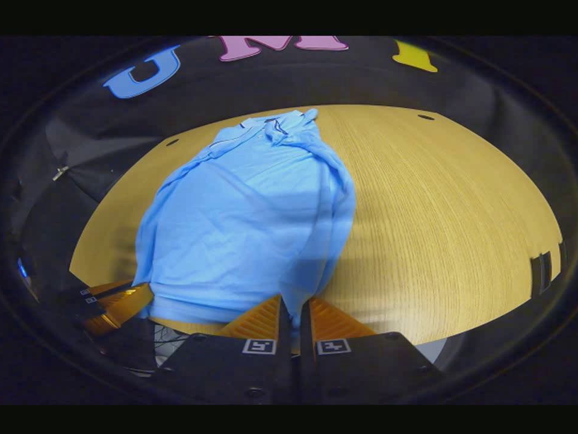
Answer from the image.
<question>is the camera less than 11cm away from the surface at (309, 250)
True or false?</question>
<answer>False</answer>
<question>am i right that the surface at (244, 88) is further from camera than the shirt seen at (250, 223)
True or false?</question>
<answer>True</answer>
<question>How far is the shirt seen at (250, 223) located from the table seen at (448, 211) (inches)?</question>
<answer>9.3in</answer>
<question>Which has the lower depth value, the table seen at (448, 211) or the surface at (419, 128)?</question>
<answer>The table seen at (448, 211)</answer>
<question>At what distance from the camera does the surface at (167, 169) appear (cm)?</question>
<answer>40.0cm</answer>
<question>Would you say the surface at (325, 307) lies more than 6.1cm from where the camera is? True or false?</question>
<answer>True</answer>
